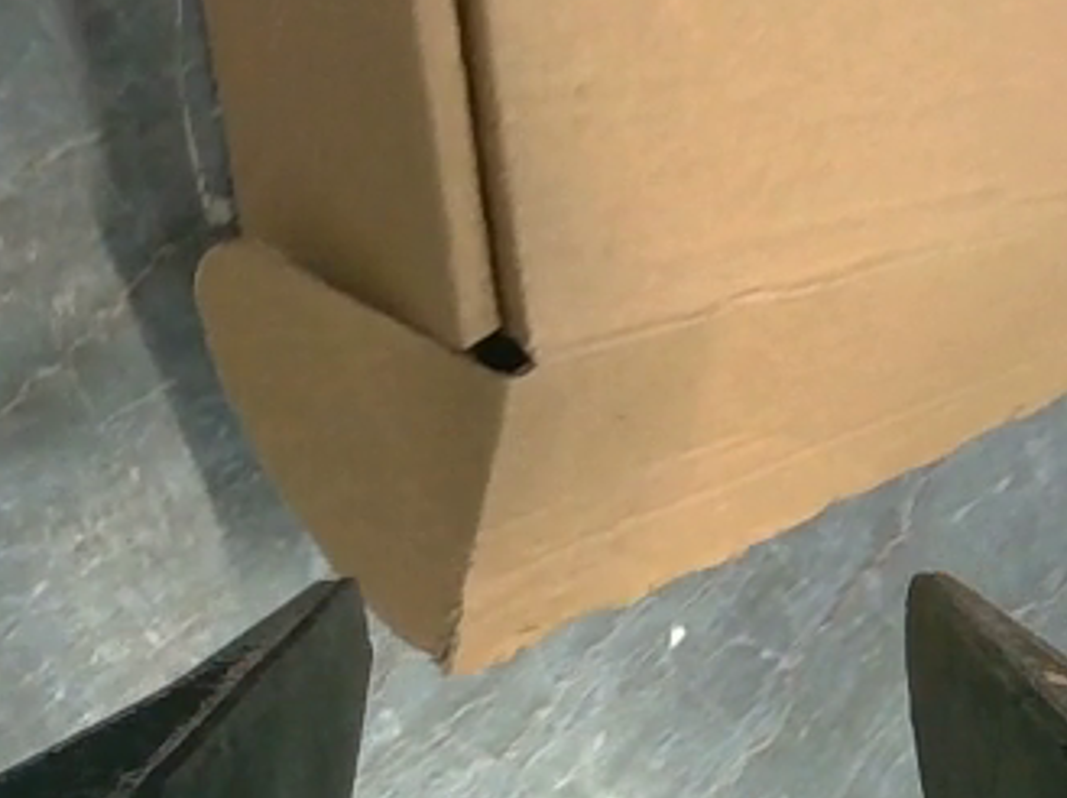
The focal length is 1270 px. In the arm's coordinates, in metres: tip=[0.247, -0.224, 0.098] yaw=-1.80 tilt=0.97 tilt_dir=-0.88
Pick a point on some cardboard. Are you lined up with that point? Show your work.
Cardboard: at (818, 50)
Going straight down, the gripper lands at: (439, 544)
Error right in the image ≈ 0.055 m
Error up in the image ≈ 0.069 m
Image right, in the arm's axes = (cos(yaw), sin(yaw)) = (cos(-1.80), sin(-1.80)) = (-0.227, -0.974)
Image up, in the arm's axes = (-sin(yaw), cos(yaw)) = (0.974, -0.227)
Move = error right × image right + error up × image up = 0.055 × (-0.227, -0.974) + 0.069 × (0.974, -0.227) = (0.055, -0.069) m
New position = tip + move = (0.247, -0.224) + (0.055, -0.069) = (0.302, -0.293) m
Distance to move = √(0.055² + (-0.069)²) = 0.088 m
Lined up (within 0.02 m)? 0.088 ≥ 0.02, so no
